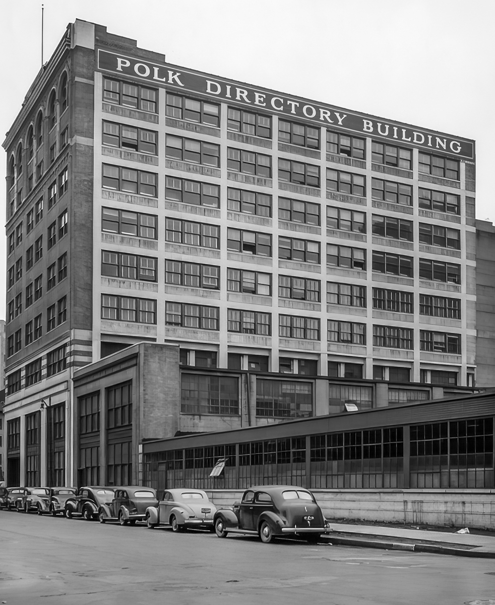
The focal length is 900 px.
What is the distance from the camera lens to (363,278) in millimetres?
78488

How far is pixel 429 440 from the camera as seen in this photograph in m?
32.4

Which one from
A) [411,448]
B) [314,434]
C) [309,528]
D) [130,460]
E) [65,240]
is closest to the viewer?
[309,528]

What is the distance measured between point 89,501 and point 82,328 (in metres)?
26.9

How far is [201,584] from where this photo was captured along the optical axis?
15.4 meters

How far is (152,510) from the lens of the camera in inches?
1386

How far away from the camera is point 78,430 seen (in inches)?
2741

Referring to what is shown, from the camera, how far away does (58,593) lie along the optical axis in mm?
14427

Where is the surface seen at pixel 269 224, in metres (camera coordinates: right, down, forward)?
(1.86, -6.48, 74.44)

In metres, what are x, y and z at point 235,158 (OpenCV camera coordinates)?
(-0.98, -11.86, 73.88)

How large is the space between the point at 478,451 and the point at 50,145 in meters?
56.0

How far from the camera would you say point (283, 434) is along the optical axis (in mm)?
42572

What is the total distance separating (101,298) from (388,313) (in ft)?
86.2

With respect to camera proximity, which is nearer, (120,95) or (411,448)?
(411,448)

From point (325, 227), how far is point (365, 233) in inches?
165

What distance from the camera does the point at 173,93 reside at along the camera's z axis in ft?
236

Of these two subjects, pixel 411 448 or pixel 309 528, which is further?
pixel 411 448

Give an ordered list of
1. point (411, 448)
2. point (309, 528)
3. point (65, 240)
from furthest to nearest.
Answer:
point (65, 240), point (411, 448), point (309, 528)

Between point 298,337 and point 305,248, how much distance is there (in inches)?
304

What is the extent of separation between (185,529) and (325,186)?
48.1 metres

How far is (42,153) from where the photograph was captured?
79.2 m

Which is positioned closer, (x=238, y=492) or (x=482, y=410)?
(x=482, y=410)

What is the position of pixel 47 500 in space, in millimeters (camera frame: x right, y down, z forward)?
(-11188, 11090, 49921)
